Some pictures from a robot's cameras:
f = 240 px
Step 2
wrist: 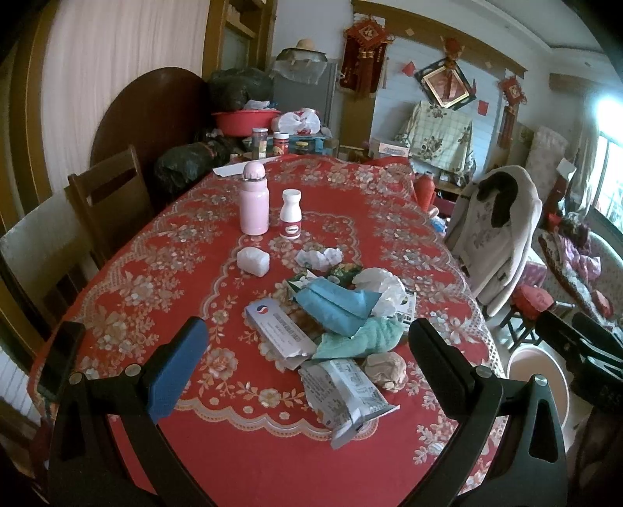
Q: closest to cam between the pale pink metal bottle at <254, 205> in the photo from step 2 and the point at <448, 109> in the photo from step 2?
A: The pale pink metal bottle at <254, 205> in the photo from step 2 is nearer the lens.
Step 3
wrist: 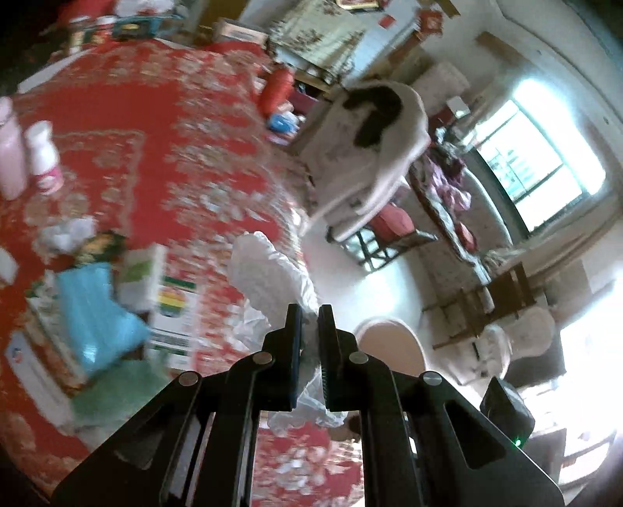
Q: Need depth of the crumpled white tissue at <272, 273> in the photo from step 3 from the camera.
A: It's roughly 13.5cm from the lens.
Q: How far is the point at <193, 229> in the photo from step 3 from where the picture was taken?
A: About 30.6cm from the camera.
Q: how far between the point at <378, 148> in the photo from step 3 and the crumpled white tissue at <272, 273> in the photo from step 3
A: They're about 64.7cm apart.
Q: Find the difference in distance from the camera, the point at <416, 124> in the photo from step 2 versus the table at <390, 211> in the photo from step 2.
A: 153.1cm behind.
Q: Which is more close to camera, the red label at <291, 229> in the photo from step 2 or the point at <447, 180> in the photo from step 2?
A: The red label at <291, 229> in the photo from step 2, I think.
